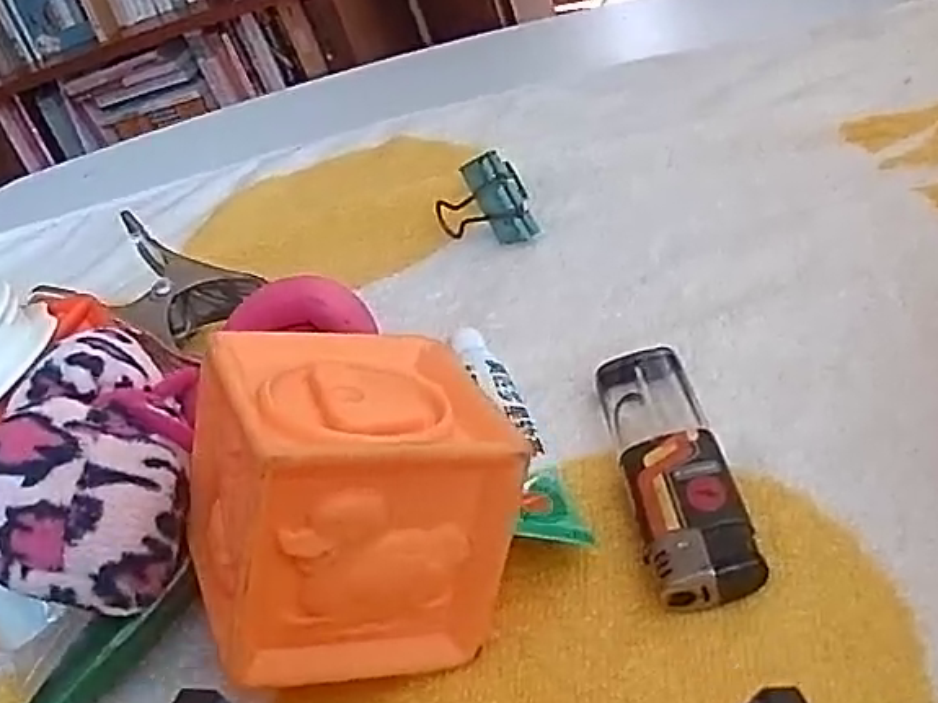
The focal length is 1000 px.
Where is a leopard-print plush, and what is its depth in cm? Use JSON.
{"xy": [74, 506], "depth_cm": 19.7}
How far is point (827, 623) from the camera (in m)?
0.186
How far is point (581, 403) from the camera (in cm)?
26.2
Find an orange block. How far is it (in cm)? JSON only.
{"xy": [351, 514], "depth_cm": 17.8}
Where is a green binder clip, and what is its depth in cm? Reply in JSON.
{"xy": [498, 204], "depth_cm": 33.7}
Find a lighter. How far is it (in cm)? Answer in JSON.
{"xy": [677, 506], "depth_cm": 21.0}
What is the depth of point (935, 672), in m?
0.169
